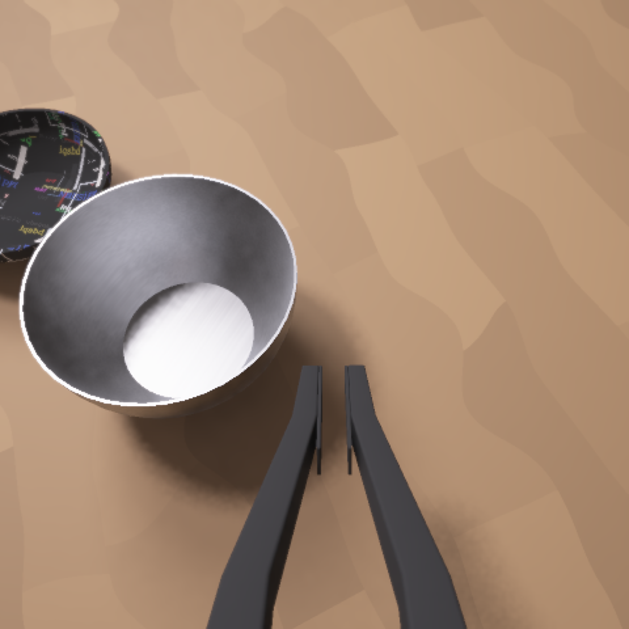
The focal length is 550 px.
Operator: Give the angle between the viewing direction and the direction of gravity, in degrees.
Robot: 29 degrees
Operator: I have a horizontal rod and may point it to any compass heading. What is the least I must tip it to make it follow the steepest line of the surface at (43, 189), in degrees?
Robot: 0 degrees
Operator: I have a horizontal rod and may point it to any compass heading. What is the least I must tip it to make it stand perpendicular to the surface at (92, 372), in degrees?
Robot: 30 degrees
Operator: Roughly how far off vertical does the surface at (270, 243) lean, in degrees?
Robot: 14 degrees
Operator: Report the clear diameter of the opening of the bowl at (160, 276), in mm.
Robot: 114mm
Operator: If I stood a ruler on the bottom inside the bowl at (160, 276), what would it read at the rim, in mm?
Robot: 57mm
